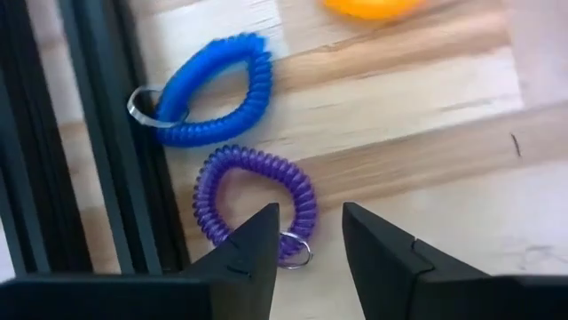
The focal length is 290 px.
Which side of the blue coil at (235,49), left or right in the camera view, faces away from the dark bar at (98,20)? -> right
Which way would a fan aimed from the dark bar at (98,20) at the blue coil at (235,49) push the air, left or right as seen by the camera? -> right
